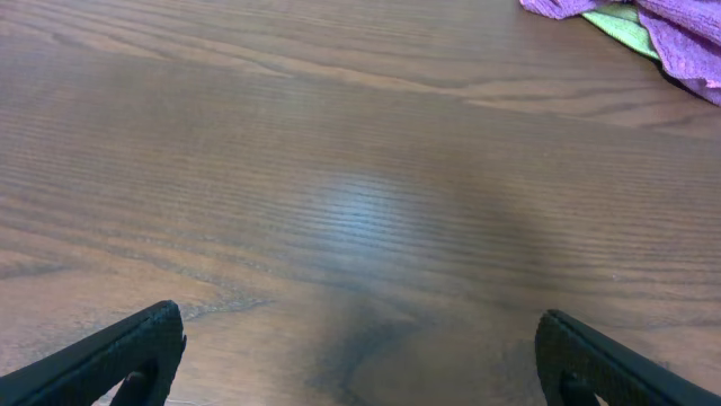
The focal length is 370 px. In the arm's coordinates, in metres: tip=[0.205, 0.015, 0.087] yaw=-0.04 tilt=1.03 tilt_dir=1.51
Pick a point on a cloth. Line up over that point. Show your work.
Cloth: pixel (682, 21)
Where the gripper would land: (349, 389)
Error right in the picture: about 0.293 m
Error up in the picture: about 0.299 m
Picture right, in the arm's axes = (cos(yaw), sin(yaw)) = (cos(-0.04), sin(-0.04)) = (0.999, -0.040)
Picture up, in the arm's axes = (-sin(yaw), cos(yaw)) = (0.040, 0.999)
Move = error right * picture right + error up * picture up = 0.293 * (0.999, -0.040) + 0.299 * (0.040, 0.999) = (0.305, 0.287) m
Goal = tip + move = (0.205, 0.015) + (0.305, 0.287) = (0.510, 0.302) m
Length of the move = sqrt(0.305^2 + 0.287^2) = 0.419 m
Lined up before the move (within 0.02 m)? 0.419 >= 0.02, so no
